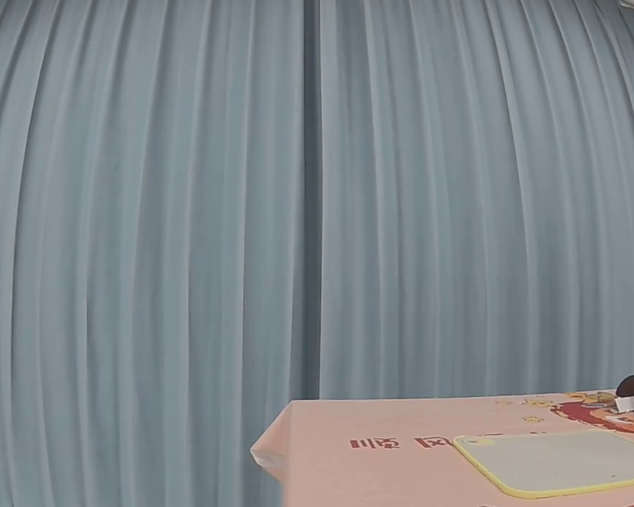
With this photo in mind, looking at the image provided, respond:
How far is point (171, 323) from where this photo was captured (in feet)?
4.163

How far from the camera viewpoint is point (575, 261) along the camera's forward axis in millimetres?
1402

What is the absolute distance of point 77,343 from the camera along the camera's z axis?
4.010ft

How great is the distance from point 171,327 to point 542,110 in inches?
71.16

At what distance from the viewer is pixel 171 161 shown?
1390 millimetres

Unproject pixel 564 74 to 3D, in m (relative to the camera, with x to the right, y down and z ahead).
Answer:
(1.175, -0.899, 1.607)

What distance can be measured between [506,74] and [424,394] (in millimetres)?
1421

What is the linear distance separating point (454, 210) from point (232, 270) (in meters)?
0.859

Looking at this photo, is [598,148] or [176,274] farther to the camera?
[598,148]

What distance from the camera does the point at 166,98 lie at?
1.448 metres

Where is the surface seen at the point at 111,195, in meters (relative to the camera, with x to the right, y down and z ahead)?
(-0.786, -0.251, 1.361)

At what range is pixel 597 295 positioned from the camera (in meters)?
1.406

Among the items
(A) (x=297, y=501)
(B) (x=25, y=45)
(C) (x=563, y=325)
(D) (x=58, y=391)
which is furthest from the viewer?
(B) (x=25, y=45)

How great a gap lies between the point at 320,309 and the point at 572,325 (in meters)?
1.023

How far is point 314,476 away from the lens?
0.343 meters

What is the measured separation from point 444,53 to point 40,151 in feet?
5.801

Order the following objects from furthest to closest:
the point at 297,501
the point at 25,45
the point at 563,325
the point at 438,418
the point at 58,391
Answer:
the point at 25,45, the point at 563,325, the point at 58,391, the point at 438,418, the point at 297,501

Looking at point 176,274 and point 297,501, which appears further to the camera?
point 176,274

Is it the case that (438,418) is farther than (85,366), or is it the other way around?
(85,366)

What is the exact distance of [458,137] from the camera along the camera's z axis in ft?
4.896

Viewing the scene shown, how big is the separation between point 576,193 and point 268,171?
50.90 inches

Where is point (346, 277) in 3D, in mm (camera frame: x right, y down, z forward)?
(103, 82, 1333)

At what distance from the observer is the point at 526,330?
1.335 meters
